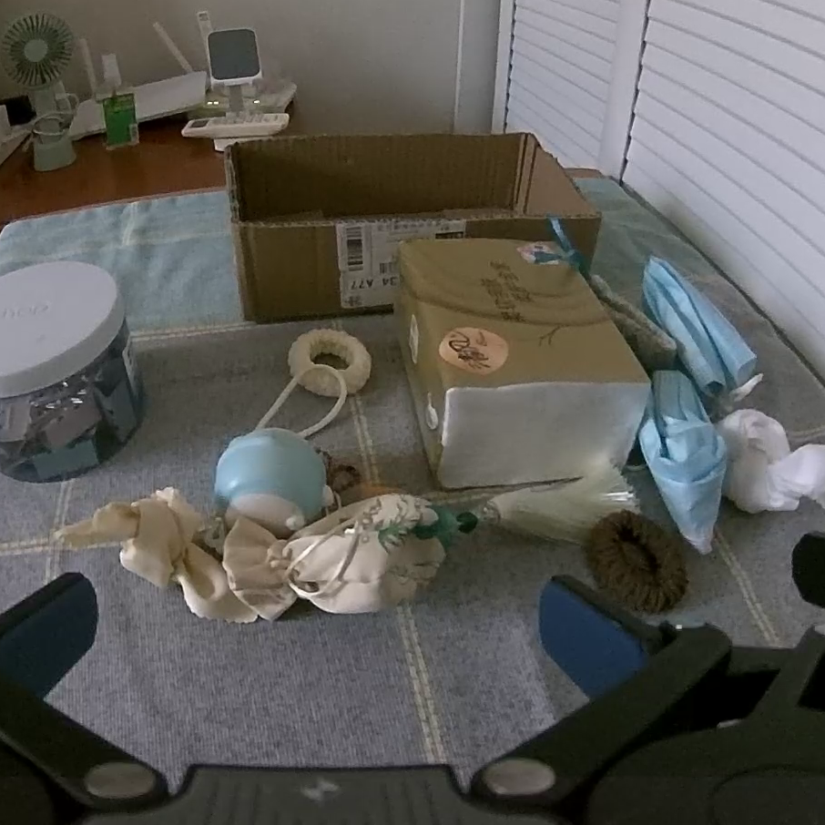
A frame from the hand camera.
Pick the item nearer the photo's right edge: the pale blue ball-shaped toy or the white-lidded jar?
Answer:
The pale blue ball-shaped toy
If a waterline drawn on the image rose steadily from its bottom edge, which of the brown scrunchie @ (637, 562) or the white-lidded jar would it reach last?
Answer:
The white-lidded jar
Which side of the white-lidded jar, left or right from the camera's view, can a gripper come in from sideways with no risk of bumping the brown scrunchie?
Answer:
Left
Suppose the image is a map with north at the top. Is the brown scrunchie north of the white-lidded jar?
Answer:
No
